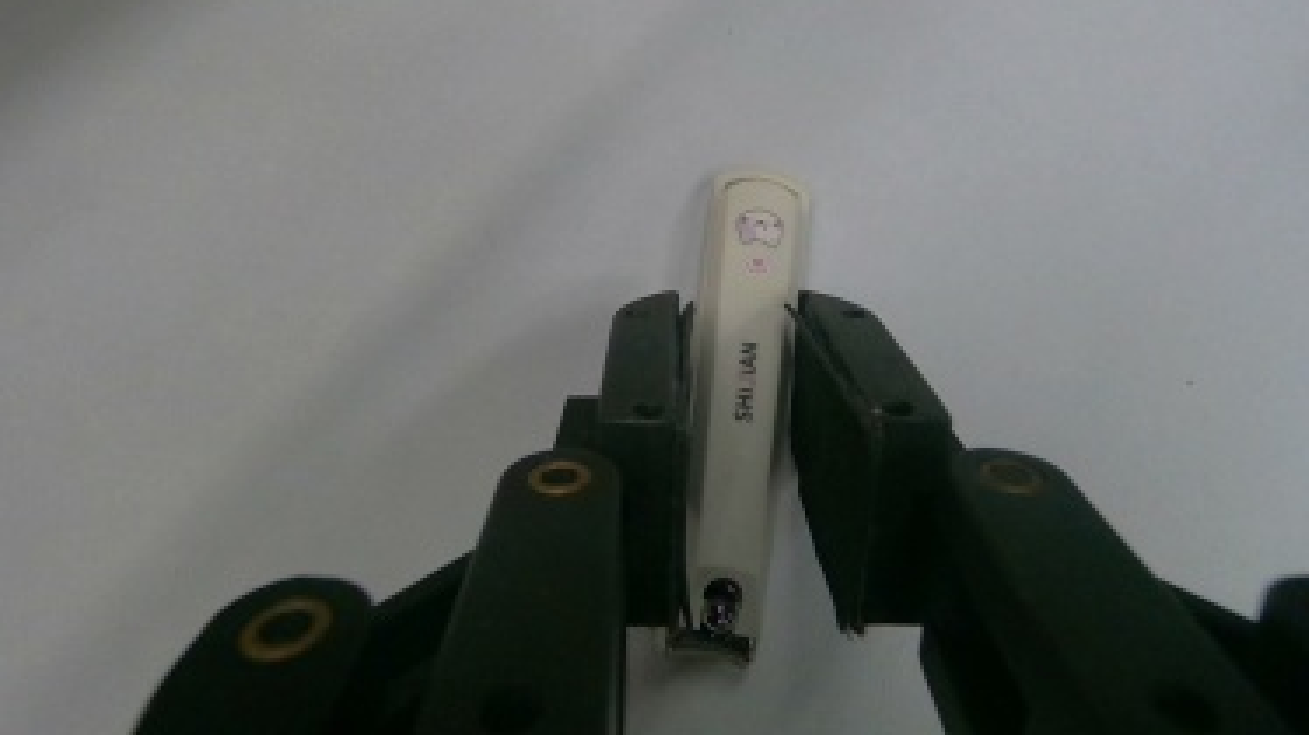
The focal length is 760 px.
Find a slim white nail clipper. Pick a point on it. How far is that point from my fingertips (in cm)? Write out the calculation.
Where the fingertips would meet: at (723, 365), depth ≈ 11.4 cm
Slim white nail clipper: at (757, 201), depth ≈ 11.3 cm
Forward = object depth − fingertip depth = 11.3 − 11.4 = -0.1 cm
Right of the fingertips ≈ 0.5 cm
Down from the fingertips ≈ -2.4 cm
Total distance = √(forward² + right² + down²) = √((-0.1)² + 0.5² + (-2.4)²) = 2.5 cm
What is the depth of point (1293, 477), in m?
0.113
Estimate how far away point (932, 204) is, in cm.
12.5
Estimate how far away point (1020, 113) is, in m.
0.132
